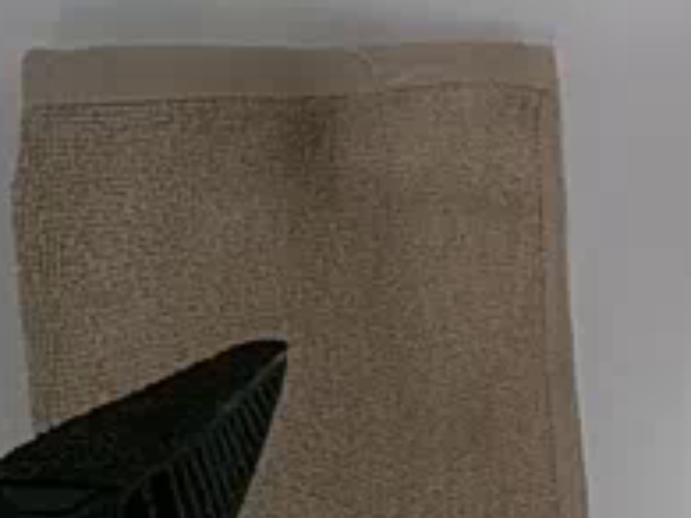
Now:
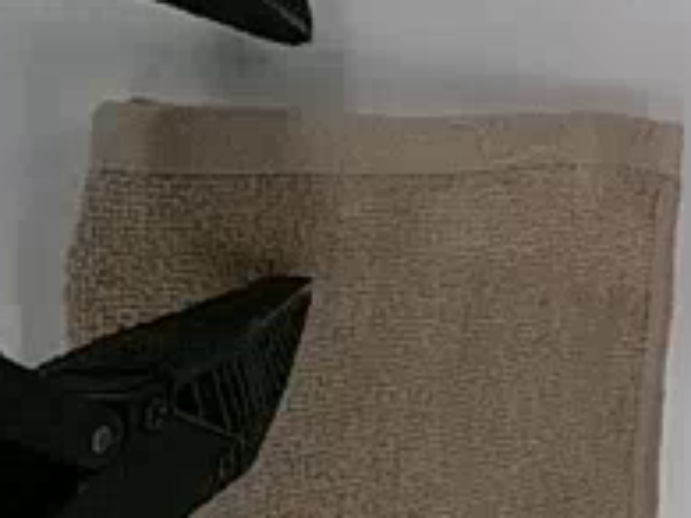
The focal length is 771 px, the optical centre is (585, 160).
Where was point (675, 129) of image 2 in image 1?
[547, 50]
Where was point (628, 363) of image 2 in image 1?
[532, 261]
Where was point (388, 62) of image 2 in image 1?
[280, 8]
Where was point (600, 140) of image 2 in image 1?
[478, 61]
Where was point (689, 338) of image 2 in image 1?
[587, 238]
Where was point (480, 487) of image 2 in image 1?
[407, 380]
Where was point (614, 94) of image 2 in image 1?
[490, 24]
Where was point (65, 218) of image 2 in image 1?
[4, 158]
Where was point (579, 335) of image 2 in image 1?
[483, 238]
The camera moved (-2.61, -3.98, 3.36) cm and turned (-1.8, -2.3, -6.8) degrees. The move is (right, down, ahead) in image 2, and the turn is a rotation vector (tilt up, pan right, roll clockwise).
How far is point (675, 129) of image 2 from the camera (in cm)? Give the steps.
Match in image 1: (547, 50)
Lens distortion: small
With the camera's turn undone = (547, 50) rotated by (1.8, 2.3, 6.8) degrees = (593, 23)
Shift in y = 23 - 129 = -106 px
Pixels from centre = 23 - 160 = -137 px
Depth = (focal length * move down - pixels from centre * move ahead) / shift = (771 * (-3.98) - (-137) * 3.36) / (-106) = (-3068.58 - (-460.32)) / (-106) = -2608.26 / (-106) = 24.6 cm
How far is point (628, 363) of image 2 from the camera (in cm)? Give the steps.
Match in image 1: (532, 261)
Lens distortion: small
With the camera's turn undone = (532, 261) rotated by (1.8, 2.3, 6.8) degrees = (553, 231)
Shift in y = 231 - 363 = -132 px
Pixels from centre = 231 - 160 = 71 px
Depth = (focal length * move down - pixels from centre * move ahead) / shift = (771 * (-3.98) - 71 * 3.36) / (-132) = (-3068.58 - 238.56) / (-132) = -3307.14 / (-132) = 25.1 cm
